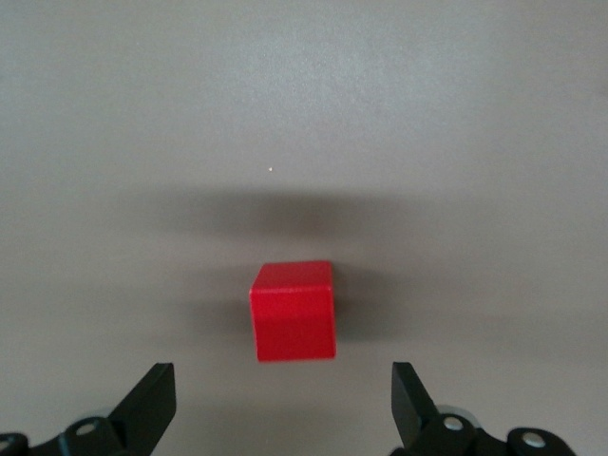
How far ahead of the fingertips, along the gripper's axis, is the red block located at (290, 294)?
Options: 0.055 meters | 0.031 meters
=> 0.055 meters
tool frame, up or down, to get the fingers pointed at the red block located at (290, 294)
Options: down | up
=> up
